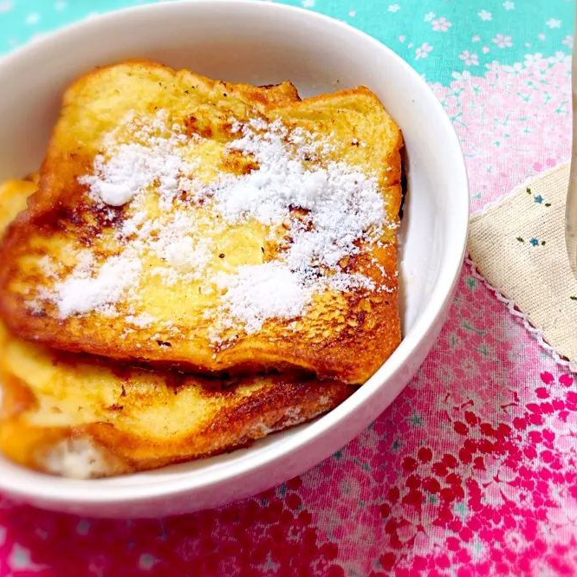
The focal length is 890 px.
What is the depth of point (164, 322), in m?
0.257
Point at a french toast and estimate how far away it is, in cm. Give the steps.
Position in the image: (208, 228)
Endpoints: (7, 228), (395, 228)
Size in pixels = 395 - 7 = 388 px
Real size ≈ 11.8 cm
Depth = focal length * real size / size in pixels = 890 * 11.8 / 388 = 27.1 cm
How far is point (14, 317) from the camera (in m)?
0.255
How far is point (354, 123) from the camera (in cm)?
29.1
